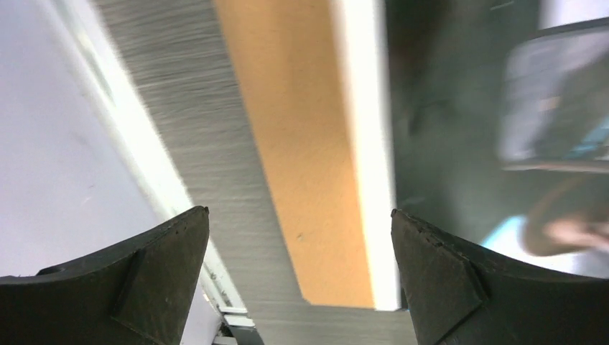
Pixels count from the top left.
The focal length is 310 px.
point (184, 291) camera depth (cm): 11.8
point (482, 30) camera depth (cm): 13.8
point (103, 184) camera depth (cm): 27.1
